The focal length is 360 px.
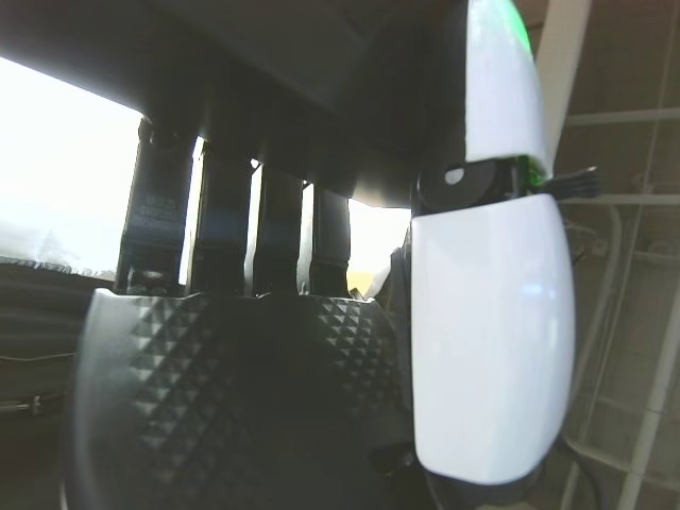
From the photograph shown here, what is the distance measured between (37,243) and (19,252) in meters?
0.015

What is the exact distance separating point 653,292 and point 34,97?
108.90 inches

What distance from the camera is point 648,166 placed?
2016 millimetres

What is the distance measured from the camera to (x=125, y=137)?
32.6cm

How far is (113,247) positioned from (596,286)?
8.384 feet

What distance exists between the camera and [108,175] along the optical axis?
1.077 feet

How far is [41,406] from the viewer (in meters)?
0.439

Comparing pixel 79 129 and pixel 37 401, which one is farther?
pixel 37 401

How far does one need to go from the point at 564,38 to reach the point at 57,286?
2408mm

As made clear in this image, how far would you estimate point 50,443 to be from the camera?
17.69 inches

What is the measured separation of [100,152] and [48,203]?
0.212 feet

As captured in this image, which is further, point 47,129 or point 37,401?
point 37,401

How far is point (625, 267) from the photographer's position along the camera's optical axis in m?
2.153

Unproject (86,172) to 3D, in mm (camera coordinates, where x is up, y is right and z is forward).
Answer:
(99, -242, 316)

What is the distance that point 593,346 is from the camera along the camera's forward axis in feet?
7.234

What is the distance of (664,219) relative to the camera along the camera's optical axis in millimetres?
2045

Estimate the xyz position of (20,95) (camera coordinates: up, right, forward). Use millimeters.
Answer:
(147, -261, 267)

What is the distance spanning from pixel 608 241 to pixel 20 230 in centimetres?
263.8

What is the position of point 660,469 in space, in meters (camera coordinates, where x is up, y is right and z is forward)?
(-1.016, 1.664, 1.826)

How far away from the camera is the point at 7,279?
0.309 metres
